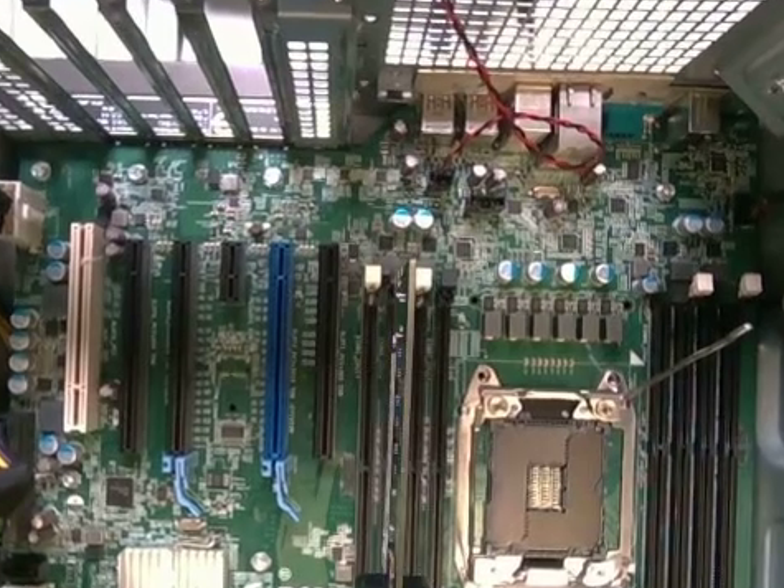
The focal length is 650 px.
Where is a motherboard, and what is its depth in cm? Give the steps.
Location: (311, 370)
Opposite edges: (9, 381), (752, 408)
Apparent size = √((752 - 9)² + (408 - 381)²) = 743 px
Physical size ≈ 31.8 cm
Depth = focal length × physical size / apparent size = 650 × 31.8 / 743 = 27.8 cm
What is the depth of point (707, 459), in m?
0.28
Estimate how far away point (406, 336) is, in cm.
27.8
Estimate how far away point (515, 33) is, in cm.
21.8
